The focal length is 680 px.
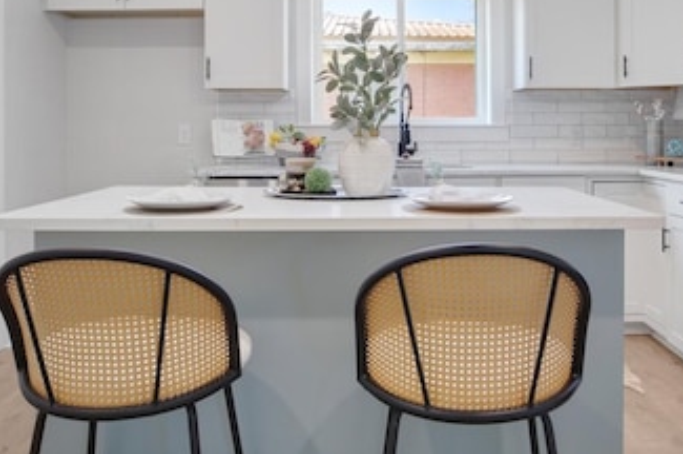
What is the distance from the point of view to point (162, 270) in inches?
53.7

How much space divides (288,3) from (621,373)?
3039 millimetres

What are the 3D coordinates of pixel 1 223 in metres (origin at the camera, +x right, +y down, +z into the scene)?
(-0.81, -0.01, 1.63)

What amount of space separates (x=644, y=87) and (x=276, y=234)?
300cm

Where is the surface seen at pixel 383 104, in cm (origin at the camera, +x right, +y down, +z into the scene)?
(12, -36, 196)

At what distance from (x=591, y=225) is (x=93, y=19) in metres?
3.67

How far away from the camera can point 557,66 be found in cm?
395

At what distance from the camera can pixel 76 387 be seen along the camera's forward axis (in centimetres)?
143

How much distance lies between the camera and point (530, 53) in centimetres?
395

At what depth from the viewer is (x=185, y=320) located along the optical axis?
4.72 ft

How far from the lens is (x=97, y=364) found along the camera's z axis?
1.42m

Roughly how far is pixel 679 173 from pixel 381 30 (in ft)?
6.59

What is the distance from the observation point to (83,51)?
428 centimetres

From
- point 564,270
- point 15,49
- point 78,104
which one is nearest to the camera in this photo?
point 564,270

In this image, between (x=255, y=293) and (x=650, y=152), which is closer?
(x=255, y=293)

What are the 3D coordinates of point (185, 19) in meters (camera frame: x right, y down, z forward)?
(-1.00, -1.34, 4.25)

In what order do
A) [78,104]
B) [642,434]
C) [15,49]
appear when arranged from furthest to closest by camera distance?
1. [78,104]
2. [15,49]
3. [642,434]

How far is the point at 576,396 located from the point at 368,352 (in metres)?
0.71

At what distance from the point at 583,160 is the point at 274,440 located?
10.2 feet

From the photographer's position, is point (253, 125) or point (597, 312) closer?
point (597, 312)

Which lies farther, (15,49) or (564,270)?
(15,49)

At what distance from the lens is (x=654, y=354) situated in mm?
3610

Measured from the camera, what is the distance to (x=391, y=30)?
4339mm
